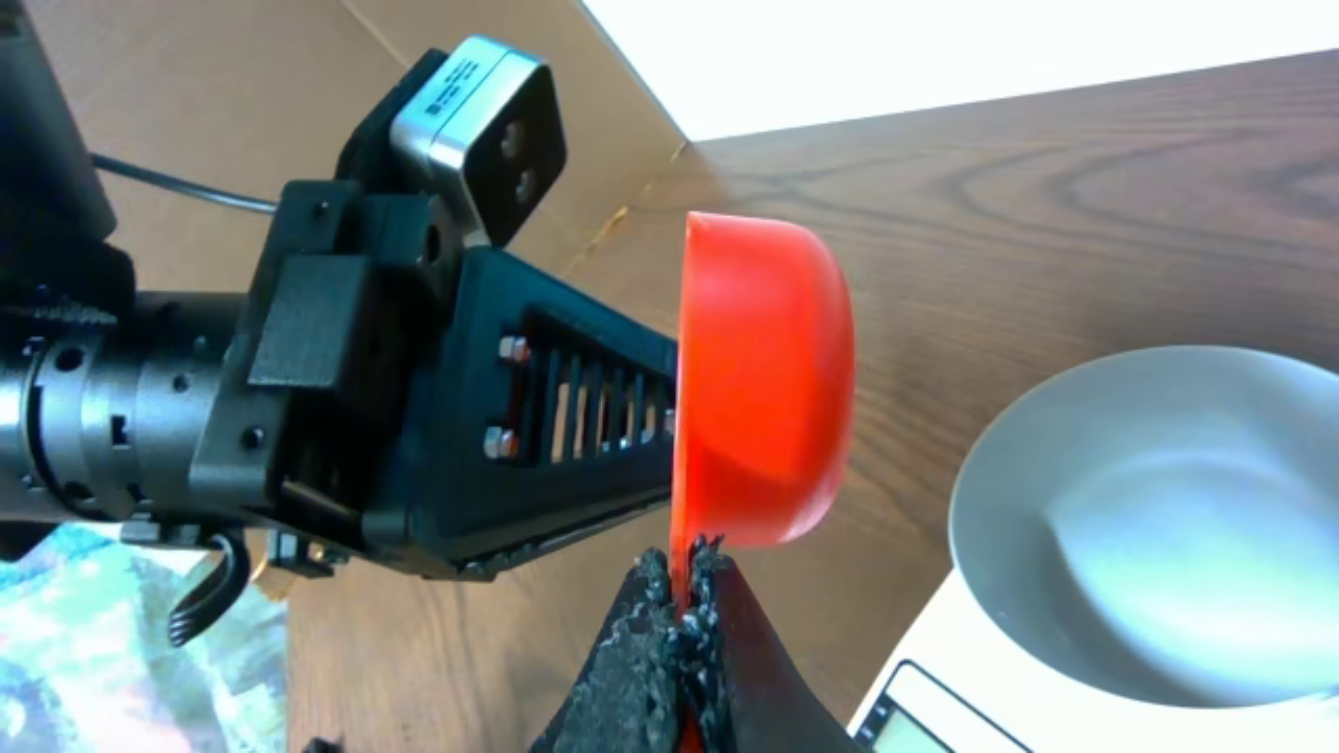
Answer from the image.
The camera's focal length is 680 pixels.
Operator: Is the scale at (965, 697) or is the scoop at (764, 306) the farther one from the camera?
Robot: The scale
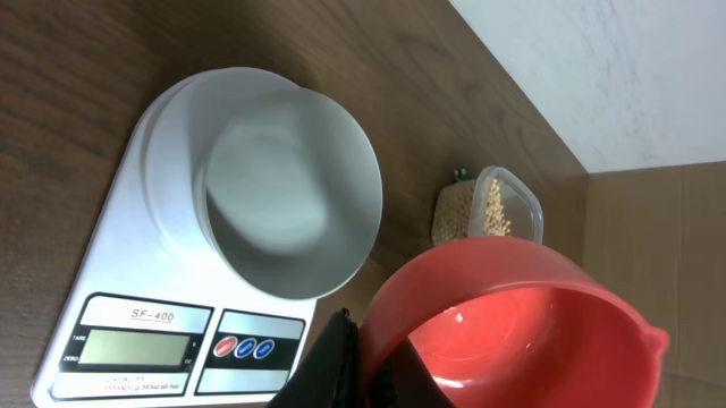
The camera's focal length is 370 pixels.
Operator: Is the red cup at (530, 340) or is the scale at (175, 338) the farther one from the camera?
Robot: The scale
